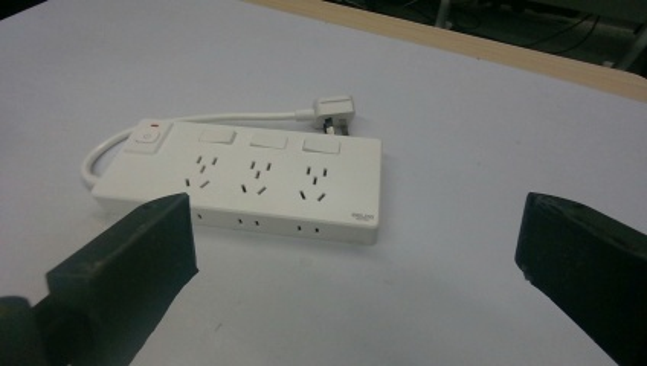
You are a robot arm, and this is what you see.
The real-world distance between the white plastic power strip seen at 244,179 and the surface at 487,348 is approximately 0.196 m.
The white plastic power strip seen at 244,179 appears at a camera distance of 0.250 m.
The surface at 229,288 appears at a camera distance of 0.223 m.
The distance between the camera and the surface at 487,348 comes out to 0.201 m.
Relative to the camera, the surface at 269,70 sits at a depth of 0.383 m.
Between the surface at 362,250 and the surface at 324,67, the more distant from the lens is the surface at 324,67.
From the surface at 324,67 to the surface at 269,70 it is 0.064 m.
